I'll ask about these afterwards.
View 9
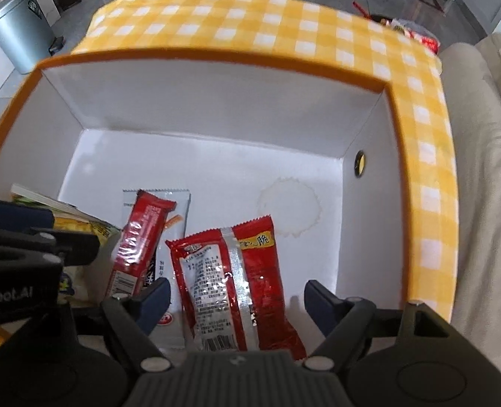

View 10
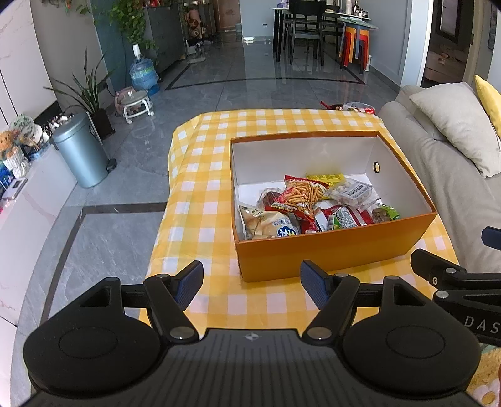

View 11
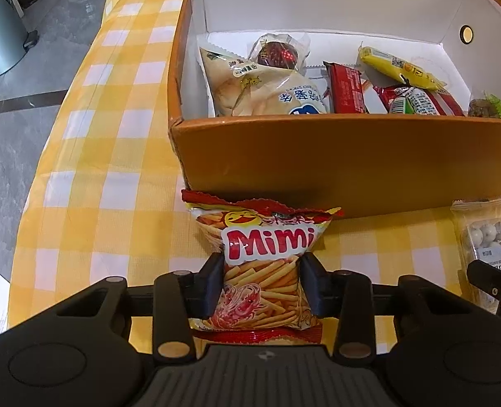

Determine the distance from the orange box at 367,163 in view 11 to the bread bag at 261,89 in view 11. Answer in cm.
Approximately 8.2 cm.
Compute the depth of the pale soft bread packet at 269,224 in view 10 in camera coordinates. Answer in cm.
Approximately 33.9 cm.
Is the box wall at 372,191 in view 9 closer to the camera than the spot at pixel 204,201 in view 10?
Yep.
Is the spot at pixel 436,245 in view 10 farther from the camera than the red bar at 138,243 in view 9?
Yep.
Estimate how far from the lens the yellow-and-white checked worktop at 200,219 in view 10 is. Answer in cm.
Approximately 42.5 cm.
